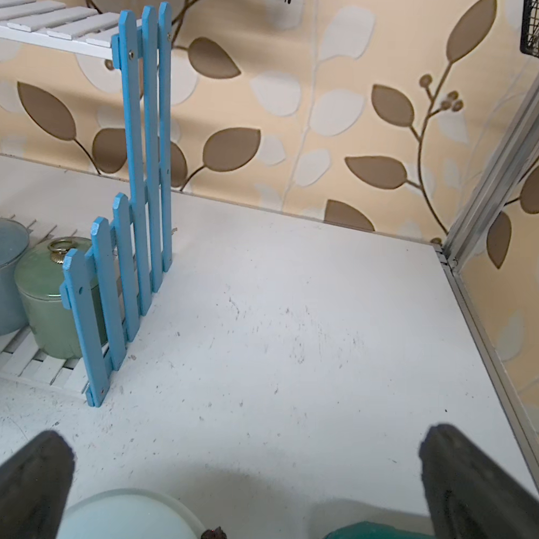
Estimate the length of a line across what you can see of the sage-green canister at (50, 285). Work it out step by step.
Real span ≈ 10.4 cm
Opposite edges: (45, 351), (54, 239)
Apparent span = √((54 - 45)² + (351 - 239)²) = 112 px
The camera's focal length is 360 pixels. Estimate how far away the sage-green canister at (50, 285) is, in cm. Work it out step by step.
Distance from the camera = focal length × real span / apparent span = 360 × 10.4 / 112 = 33.4 cm
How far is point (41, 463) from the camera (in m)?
0.087
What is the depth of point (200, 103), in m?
0.599
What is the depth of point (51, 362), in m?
0.359
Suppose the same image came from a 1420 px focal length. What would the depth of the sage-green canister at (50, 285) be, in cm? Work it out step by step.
Distance from the camera = focal length × real span / apparent span = 1420 × 10.4 / 112 = 131.9 cm
